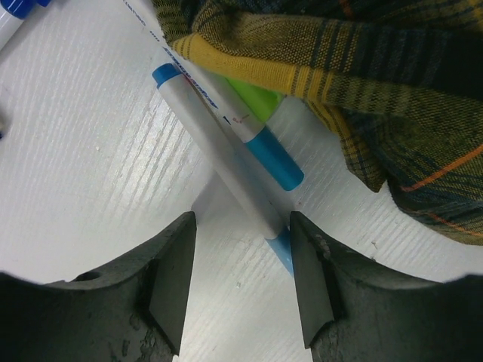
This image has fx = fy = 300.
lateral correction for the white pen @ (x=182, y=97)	left
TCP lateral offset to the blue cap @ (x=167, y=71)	left by 30 mm
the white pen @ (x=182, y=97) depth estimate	124 mm
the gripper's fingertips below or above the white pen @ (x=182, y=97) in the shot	below
